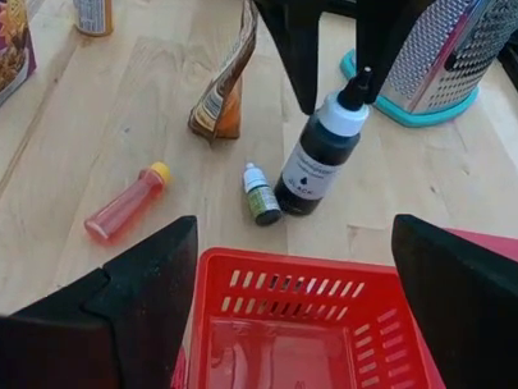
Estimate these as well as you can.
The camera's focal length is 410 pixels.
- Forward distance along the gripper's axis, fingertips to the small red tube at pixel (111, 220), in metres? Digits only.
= 0.127
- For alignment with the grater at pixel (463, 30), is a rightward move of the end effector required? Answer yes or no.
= Yes.
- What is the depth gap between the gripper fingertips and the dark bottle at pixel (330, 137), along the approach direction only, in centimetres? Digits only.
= 15.2
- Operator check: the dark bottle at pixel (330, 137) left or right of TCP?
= right
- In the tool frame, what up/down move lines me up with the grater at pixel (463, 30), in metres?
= 0.038 up
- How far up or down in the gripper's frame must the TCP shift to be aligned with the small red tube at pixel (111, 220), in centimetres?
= 6.7 down
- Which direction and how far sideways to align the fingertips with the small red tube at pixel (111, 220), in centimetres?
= 9.7 left
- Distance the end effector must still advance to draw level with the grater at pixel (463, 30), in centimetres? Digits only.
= 26.5
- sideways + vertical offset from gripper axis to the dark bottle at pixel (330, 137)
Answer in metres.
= 0.037 right / 0.021 down
